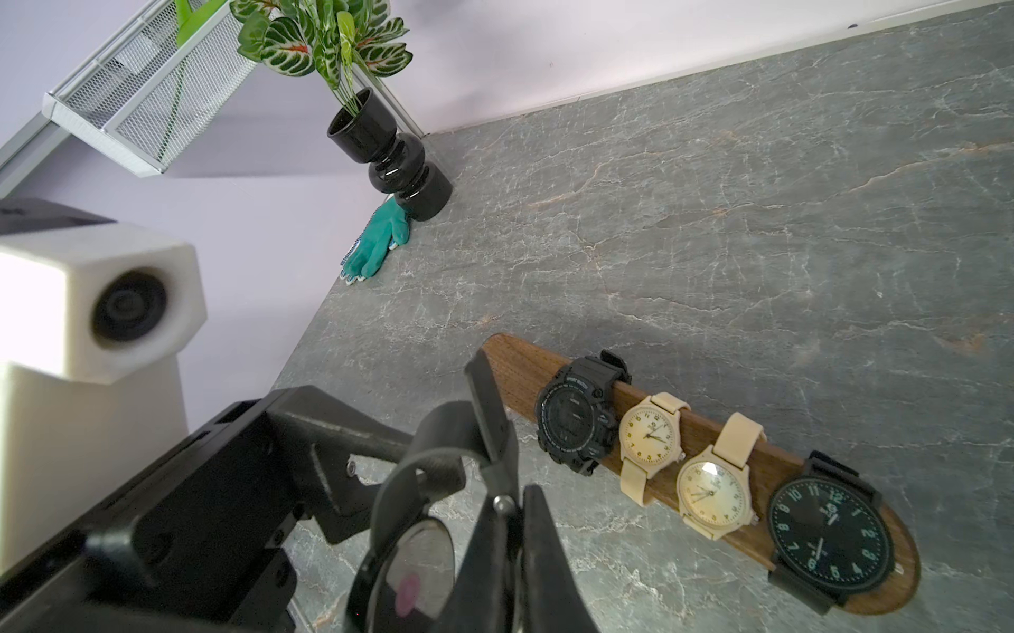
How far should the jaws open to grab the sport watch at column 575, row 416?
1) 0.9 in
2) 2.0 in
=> 2
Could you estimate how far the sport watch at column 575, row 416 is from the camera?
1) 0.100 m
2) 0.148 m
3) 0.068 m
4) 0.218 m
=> 4
